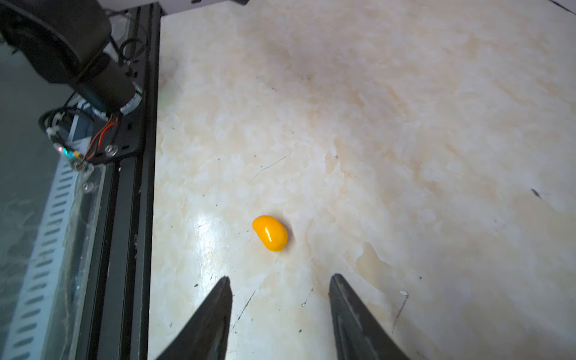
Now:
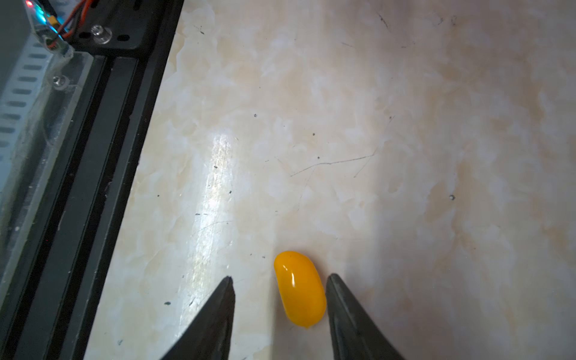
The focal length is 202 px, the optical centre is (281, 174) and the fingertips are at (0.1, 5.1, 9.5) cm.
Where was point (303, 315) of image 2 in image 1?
[277, 244]
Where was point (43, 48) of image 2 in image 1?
[72, 172]
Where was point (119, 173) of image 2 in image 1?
[142, 225]
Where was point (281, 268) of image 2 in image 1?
[258, 227]
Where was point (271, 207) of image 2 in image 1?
[243, 203]
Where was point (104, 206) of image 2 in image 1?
[137, 250]
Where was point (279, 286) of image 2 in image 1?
[259, 236]
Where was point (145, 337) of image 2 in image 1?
[188, 312]
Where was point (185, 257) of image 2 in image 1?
[199, 253]
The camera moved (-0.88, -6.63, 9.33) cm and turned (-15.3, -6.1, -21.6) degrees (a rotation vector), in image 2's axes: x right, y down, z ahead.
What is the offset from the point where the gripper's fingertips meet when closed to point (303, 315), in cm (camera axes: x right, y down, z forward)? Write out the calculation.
In image 1: (277, 244)
Lens distortion: small
With the camera's turn undone = (277, 244) rotated by (15.3, 6.1, 21.6) degrees = (283, 186)
Parallax in y = 186 - 315 = -129 px
Pixels from centre = 186 - 174 = 12 px
Depth = (focal length * move down - pixels from centre * move ahead) / parallax = (202 * (-6.63) - 12 * 9.33) / (-129) = (-1339.26 - 111.96) / (-129) = -1451.22 / (-129) = 11.2 cm
Right of the camera ≈ 1.3 cm
Down from the camera ≈ 7.3 cm
Offset = (right, down, depth) - fingertips = (1.3, 7.3, 11.2) - (0.1, 5.1, 9.5) = (1.2, 2.2, 1.7) cm
Between the fingers? no
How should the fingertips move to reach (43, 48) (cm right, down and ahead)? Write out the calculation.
In image 1: (72, 172)
Lens distortion: small
With the camera's turn undone = (72, 172) rotated by (15.3, 6.1, 21.6) degrees = (121, 47)
Parallax in x = 121 - 43 = 78 px
Pixels from centre = 121 - 281 = -160 px
Depth = (focal length * move right - pixels from centre * move ahead) / parallax = (202 * (-0.88) - (-160) * 9.33) / 78 = (-177.76 - (-1492.8)) / 78 = 1315.04 / 78 = 16.9 cm
Right of the camera ≈ -20.0 cm
Down from the camera ≈ -9.9 cm
Offset = (right, down, depth) - fingertips = (-20.0, -9.9, 16.9) - (0.1, 5.1, 9.5) = (-20.1, -15.0, 7.4) cm
Between the fingers? no
